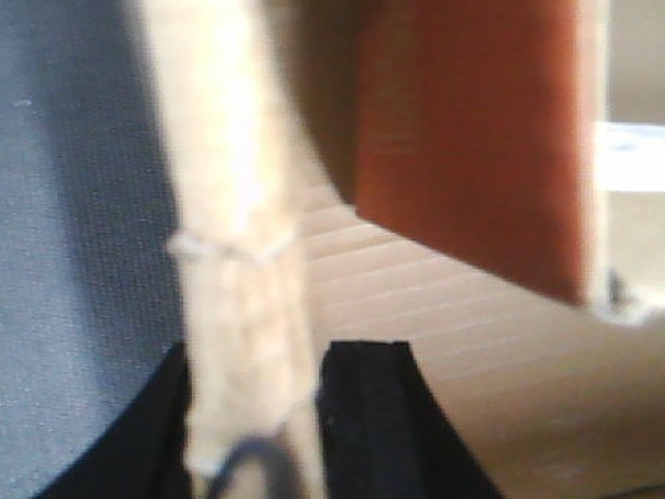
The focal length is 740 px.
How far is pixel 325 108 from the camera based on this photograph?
0.26m

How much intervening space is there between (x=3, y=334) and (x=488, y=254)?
0.634ft

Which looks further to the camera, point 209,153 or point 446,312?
point 446,312

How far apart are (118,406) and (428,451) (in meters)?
0.21

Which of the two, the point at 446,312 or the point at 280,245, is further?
the point at 446,312

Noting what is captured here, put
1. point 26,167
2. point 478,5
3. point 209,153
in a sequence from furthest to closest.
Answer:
point 26,167 → point 478,5 → point 209,153

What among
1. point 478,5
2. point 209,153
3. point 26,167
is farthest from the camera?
point 26,167

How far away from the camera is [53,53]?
0.25m

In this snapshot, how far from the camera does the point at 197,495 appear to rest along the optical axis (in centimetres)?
8.6

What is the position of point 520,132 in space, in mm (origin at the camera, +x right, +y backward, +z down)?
(29, -118, -18)

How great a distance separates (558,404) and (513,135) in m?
0.19

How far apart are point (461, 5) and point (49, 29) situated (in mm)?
172

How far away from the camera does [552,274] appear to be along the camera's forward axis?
0.12 m

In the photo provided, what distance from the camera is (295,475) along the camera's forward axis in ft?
0.28

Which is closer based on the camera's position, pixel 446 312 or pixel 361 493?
pixel 361 493

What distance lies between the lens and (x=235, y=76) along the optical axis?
7.0cm

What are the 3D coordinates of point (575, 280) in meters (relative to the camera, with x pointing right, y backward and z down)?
(0.034, -0.109, 0.004)

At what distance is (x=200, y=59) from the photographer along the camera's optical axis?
0.226ft

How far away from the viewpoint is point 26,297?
264 mm

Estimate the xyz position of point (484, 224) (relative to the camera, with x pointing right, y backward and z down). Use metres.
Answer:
(0.027, -0.137, -0.005)

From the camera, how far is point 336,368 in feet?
0.32

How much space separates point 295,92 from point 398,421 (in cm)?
17.8

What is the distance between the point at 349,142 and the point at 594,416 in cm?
13.8
